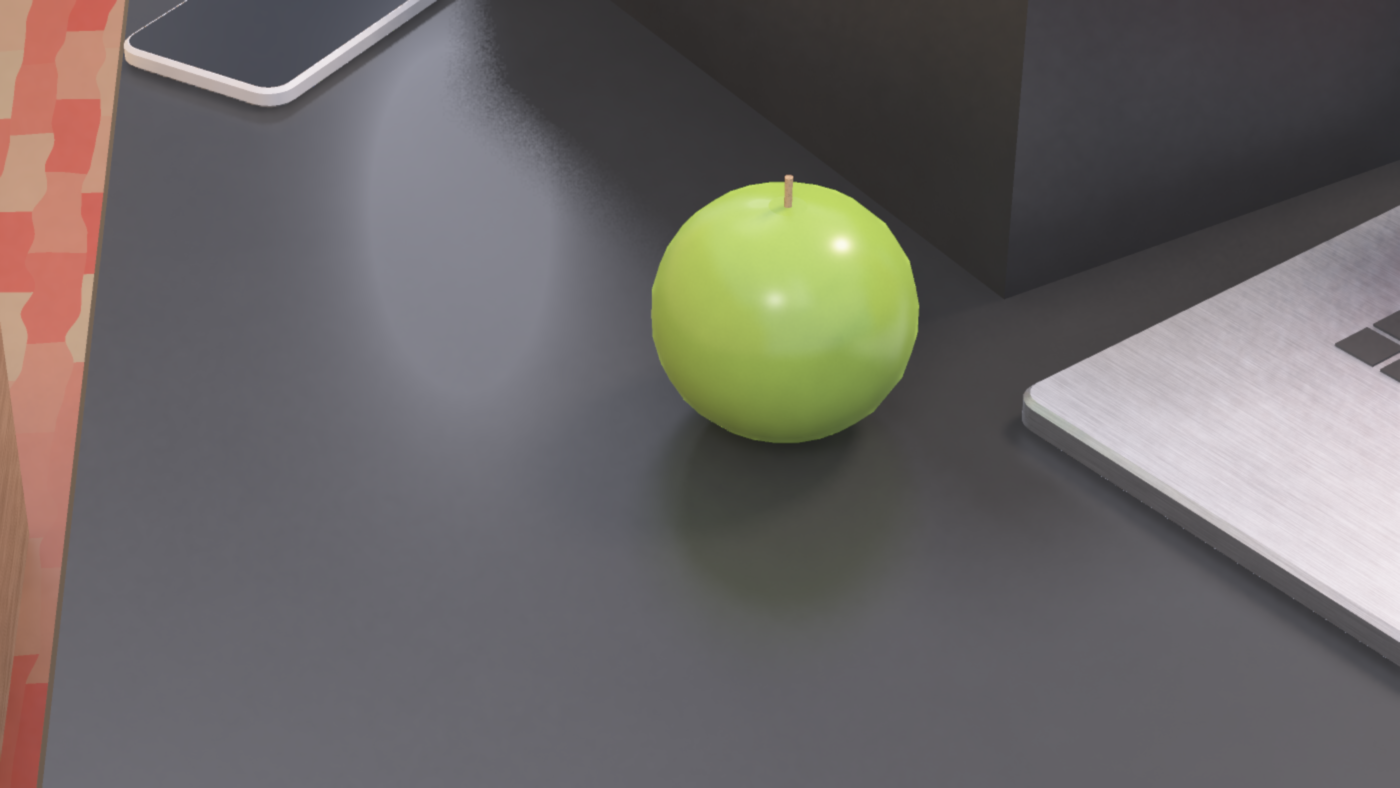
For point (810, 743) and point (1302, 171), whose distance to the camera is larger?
point (1302, 171)
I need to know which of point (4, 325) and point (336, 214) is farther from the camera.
point (4, 325)
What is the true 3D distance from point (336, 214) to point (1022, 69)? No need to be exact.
25 cm
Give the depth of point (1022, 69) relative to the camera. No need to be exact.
100 cm
